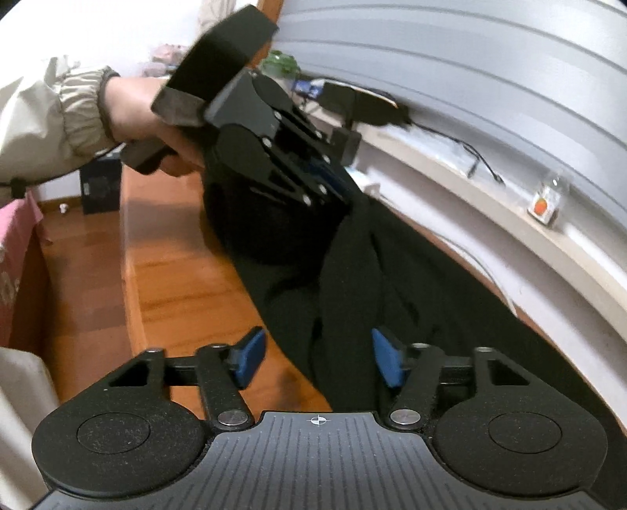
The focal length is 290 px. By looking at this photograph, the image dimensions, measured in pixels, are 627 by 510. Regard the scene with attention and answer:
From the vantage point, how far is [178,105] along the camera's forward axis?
0.15 metres

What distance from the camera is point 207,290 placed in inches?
9.13

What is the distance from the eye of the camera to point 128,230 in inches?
10.41

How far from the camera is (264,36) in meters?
0.14

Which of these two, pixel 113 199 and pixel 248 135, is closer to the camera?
pixel 248 135

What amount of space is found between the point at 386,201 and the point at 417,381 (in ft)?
1.46

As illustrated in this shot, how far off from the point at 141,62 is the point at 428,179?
161.0cm

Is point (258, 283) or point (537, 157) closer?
point (258, 283)

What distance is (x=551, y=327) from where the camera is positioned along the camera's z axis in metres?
0.30

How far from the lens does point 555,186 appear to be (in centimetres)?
29.3

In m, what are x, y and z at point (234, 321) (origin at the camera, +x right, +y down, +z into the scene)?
(-0.066, 0.050, 0.215)

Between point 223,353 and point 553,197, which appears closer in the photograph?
point 223,353

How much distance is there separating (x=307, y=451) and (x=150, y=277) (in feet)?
0.76

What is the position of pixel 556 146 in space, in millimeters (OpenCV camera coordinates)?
(355, -165, 305)

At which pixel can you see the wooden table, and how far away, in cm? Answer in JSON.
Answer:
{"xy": [176, 274], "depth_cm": 23.6}

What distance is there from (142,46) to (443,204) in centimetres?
166.6

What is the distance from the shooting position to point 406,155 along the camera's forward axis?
0.43m

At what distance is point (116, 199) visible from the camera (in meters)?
1.48
